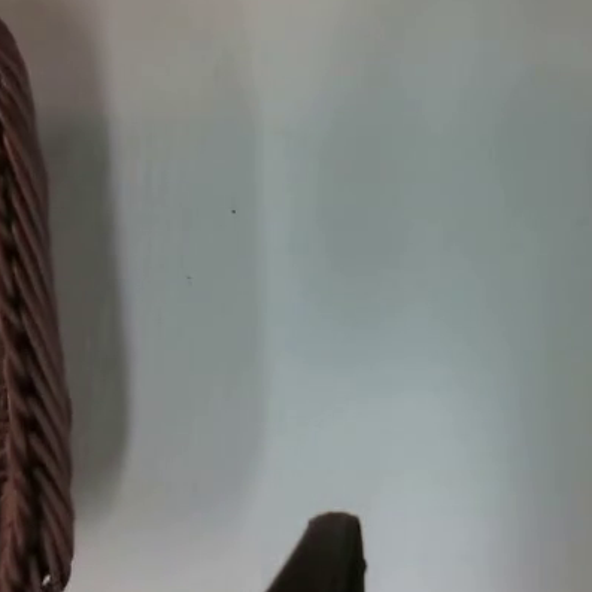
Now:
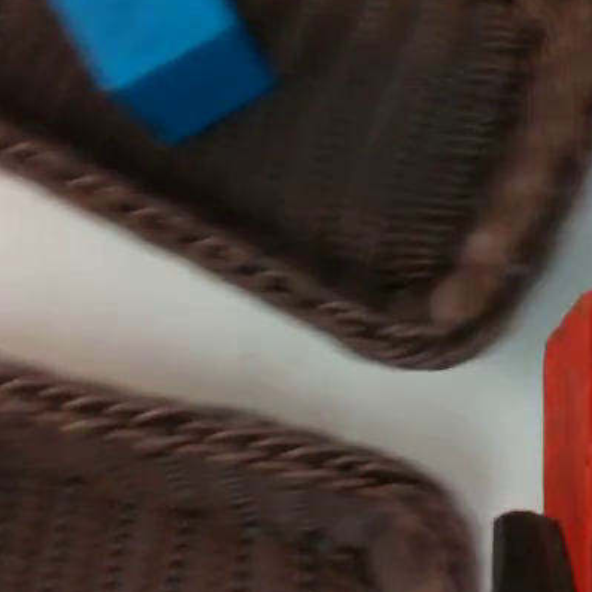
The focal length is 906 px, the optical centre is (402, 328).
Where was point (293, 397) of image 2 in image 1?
out of view
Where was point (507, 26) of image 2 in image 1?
out of view
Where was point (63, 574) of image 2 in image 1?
out of view
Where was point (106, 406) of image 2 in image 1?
out of view
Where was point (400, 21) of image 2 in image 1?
out of view
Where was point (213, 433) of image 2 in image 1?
out of view
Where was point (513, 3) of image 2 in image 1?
out of view
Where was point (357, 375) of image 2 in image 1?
out of view
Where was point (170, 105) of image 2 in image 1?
out of view
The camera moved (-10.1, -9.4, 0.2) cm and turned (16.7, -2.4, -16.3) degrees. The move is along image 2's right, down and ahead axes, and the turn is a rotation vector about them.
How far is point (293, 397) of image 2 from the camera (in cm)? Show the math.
Match in image 1: out of view, so can't triangulate
Depth ≈ 34.6 cm
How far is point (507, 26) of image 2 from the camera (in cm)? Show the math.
Match in image 1: out of view, so can't triangulate
Depth ≈ 35.8 cm
